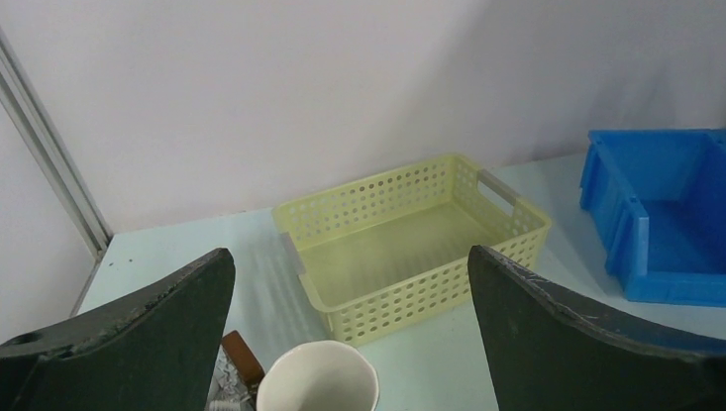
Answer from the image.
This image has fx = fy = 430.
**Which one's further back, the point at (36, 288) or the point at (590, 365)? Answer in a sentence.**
Looking at the point at (36, 288) and the point at (590, 365), the one further back is the point at (36, 288).

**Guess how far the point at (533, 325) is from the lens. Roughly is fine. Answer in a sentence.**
The z-distance from the camera to the point at (533, 325) is 10 centimetres.

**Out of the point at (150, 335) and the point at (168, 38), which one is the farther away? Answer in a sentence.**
Between the point at (150, 335) and the point at (168, 38), the more distant from the lens is the point at (168, 38).

